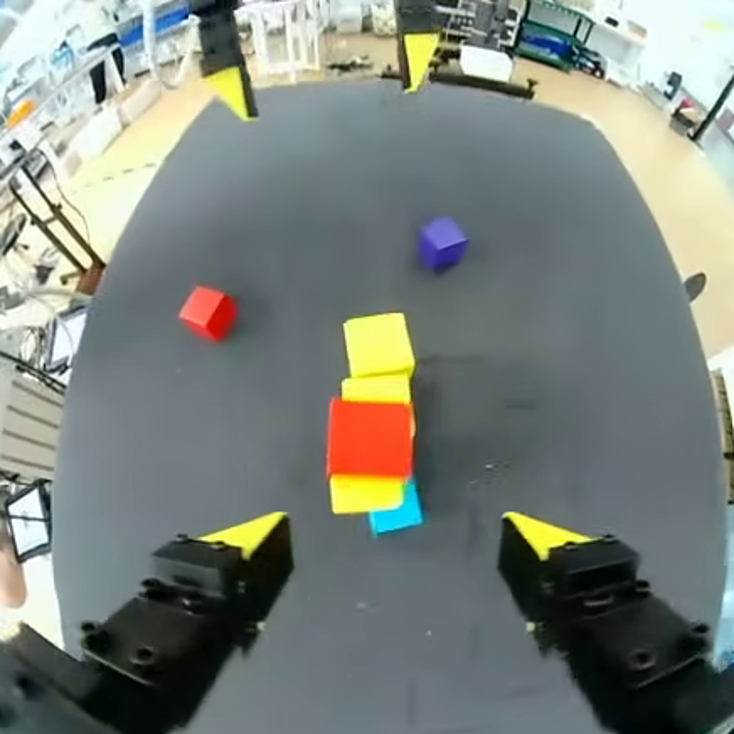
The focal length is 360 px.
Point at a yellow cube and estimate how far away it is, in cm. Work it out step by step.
Pixel: (376, 340)
Opposite edges: (346, 352), (410, 343)
Apparent size = sqrt((410 - 346)^2 + (352 - 343)^2) = 65 px
Physical size: about 3.1 cm
Distance from the camera = focal length * physical size / apparent size = 360 * 3.1 / 65 = 17.2 cm
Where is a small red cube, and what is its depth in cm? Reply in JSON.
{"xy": [207, 312], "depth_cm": 23.2}
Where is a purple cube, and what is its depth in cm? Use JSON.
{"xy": [443, 243], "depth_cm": 26.7}
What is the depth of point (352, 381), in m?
0.16
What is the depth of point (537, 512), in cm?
23.8
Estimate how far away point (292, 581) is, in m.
0.21
